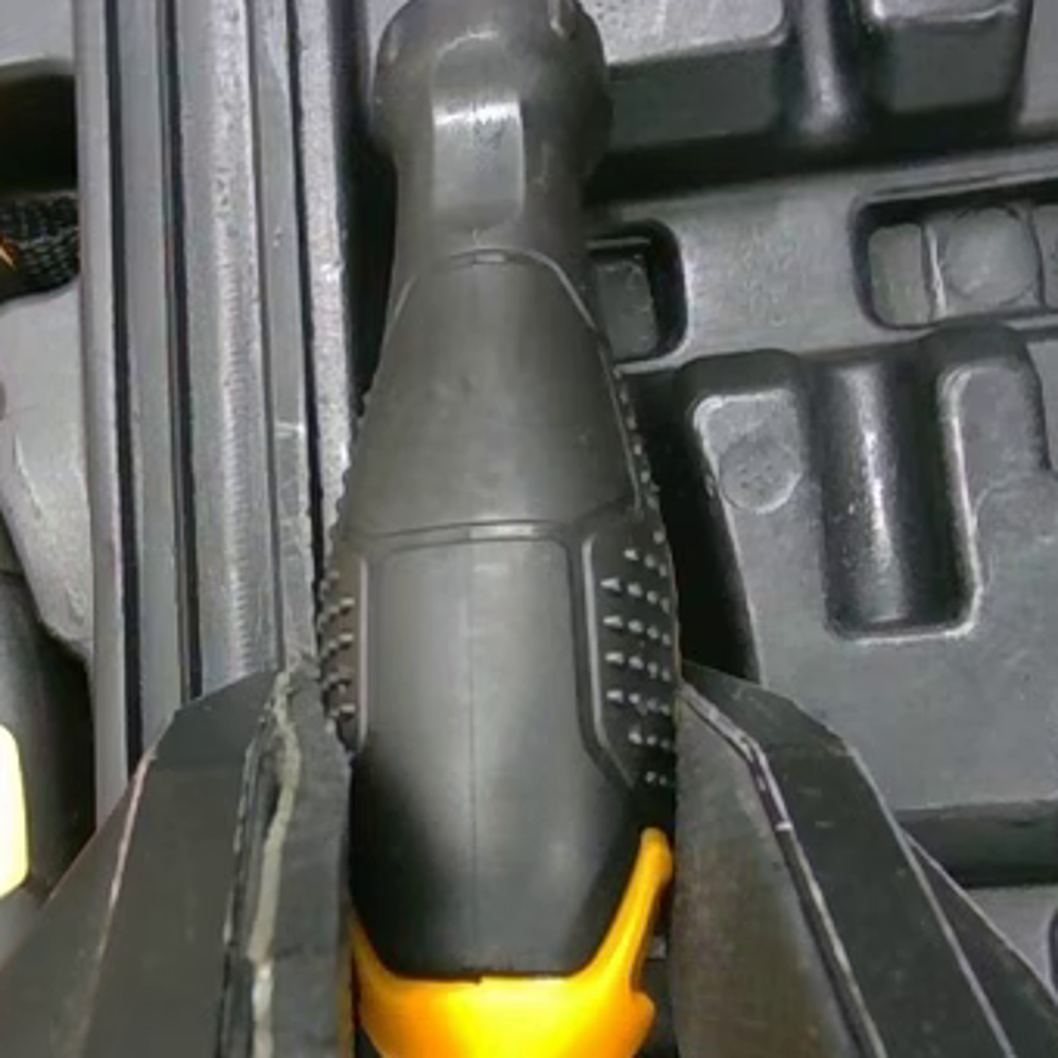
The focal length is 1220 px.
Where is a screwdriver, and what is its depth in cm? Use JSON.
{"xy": [499, 589], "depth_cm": 8.4}
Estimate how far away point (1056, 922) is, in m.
0.113
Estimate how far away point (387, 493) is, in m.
0.090
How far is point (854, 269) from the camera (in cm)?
12.4
